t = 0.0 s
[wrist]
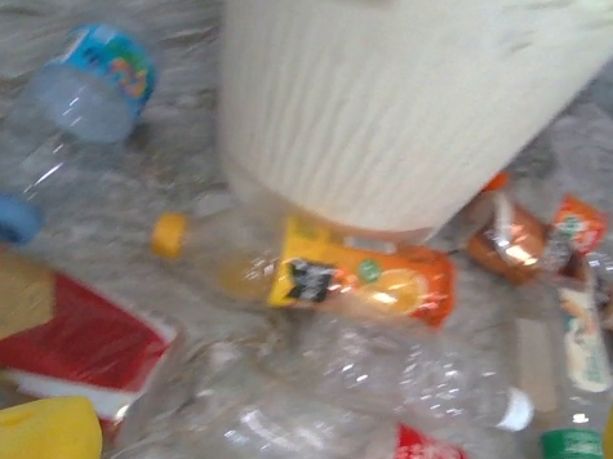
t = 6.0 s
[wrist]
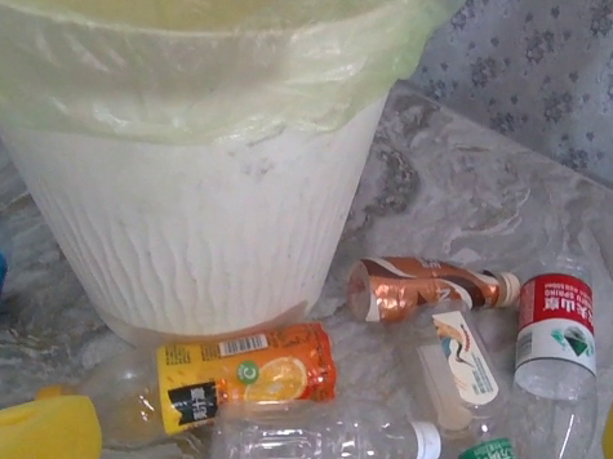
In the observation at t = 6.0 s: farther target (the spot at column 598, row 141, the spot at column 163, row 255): the spot at column 598, row 141
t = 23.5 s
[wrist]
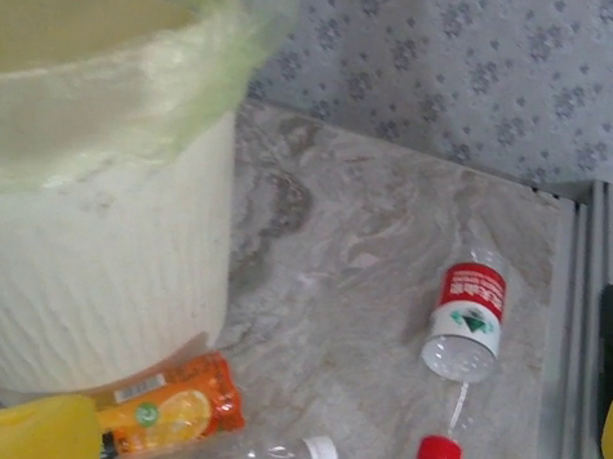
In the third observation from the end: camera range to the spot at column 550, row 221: 49.1 cm
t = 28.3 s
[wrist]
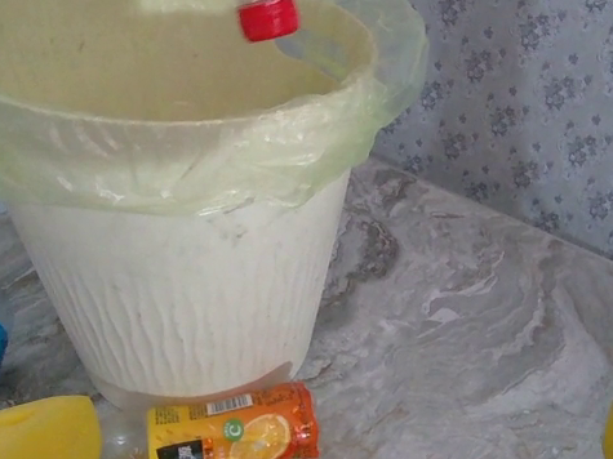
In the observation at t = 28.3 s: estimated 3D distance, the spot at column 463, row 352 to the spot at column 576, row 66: 39.9 cm
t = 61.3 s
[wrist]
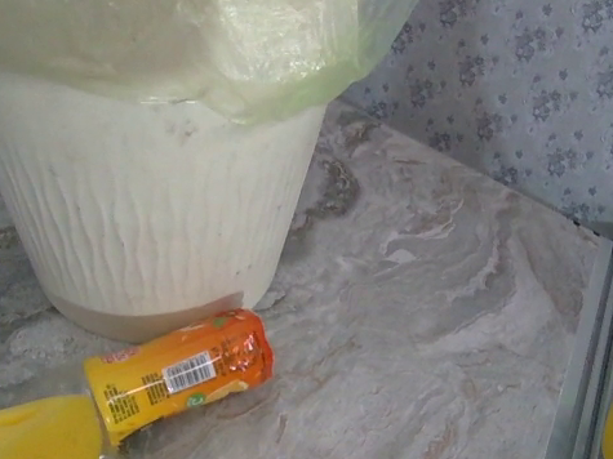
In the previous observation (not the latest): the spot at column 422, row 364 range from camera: 49.9 cm
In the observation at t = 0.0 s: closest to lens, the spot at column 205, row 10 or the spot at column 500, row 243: the spot at column 500, row 243
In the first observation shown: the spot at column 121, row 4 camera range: 50.5 cm
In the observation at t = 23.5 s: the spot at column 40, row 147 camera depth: 21.4 cm
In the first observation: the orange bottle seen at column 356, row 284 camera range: 32.9 cm
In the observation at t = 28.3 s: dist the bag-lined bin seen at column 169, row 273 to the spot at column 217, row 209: 5.9 cm
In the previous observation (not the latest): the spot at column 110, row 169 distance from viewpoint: 23.9 cm
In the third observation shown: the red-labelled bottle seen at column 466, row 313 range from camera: 42.4 cm
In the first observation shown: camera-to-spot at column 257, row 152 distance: 34.6 cm
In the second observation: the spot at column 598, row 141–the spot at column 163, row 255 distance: 62.6 cm
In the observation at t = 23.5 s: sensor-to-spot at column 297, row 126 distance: 72.7 cm
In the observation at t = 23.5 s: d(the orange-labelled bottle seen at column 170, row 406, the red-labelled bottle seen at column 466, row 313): 24.6 cm
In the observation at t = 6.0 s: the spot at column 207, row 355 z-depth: 36.2 cm
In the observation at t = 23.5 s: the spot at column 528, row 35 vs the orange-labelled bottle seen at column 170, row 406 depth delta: 26.4 cm
